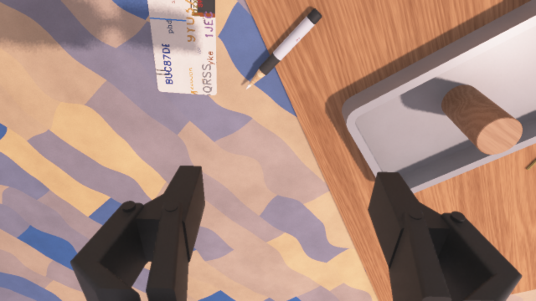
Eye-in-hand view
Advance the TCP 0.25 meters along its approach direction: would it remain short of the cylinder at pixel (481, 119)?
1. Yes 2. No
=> 2
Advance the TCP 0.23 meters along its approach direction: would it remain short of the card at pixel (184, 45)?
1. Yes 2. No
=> 2
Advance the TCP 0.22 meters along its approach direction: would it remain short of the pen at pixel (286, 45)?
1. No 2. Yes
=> 1
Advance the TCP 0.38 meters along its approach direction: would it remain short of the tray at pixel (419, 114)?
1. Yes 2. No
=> 2
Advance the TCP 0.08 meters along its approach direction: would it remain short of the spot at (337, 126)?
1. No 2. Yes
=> 2
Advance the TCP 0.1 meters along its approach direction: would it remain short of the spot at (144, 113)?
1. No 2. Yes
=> 2
